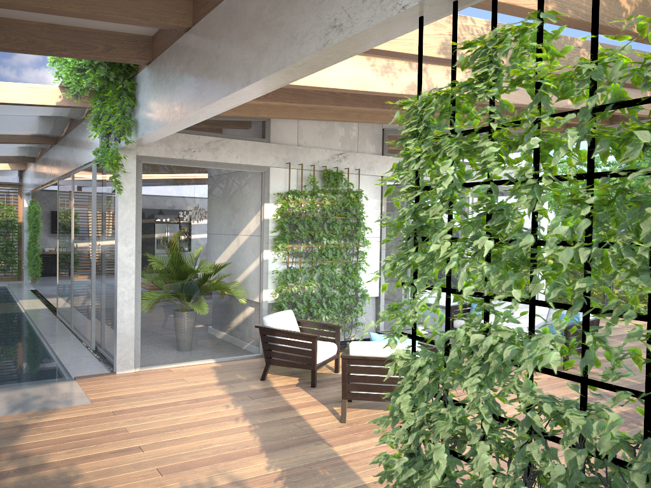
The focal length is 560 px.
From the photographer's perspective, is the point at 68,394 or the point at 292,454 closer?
the point at 292,454

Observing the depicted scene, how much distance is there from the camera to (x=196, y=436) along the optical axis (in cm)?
481

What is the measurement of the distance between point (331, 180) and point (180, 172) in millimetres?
2150

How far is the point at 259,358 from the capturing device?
306 inches

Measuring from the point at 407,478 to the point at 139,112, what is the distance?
4911 mm

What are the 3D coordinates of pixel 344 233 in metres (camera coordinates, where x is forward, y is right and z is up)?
(8.40, 0.28, 0.16)

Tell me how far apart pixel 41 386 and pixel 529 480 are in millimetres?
5833

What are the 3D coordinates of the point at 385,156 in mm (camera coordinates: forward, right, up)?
(8906, 949, 1381)

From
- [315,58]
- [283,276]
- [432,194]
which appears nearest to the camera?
[432,194]

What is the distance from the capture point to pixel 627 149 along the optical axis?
156cm

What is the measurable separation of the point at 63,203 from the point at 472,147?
9.99 metres

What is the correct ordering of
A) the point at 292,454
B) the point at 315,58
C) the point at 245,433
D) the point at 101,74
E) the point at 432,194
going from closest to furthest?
1. the point at 432,194
2. the point at 315,58
3. the point at 292,454
4. the point at 245,433
5. the point at 101,74

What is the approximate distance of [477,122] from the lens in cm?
235

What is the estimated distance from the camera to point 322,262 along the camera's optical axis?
8370 mm

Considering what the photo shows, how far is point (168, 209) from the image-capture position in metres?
7.13

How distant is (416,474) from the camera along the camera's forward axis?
2341mm

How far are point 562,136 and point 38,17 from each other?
190 inches

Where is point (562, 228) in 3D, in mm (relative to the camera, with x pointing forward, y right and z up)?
(1670, 702, 46)

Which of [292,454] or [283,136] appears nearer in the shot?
[292,454]

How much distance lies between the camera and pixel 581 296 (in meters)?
1.76

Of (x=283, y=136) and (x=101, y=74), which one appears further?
(x=283, y=136)

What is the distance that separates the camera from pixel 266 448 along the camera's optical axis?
15.0 feet

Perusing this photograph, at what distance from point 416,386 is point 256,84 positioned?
2.20m
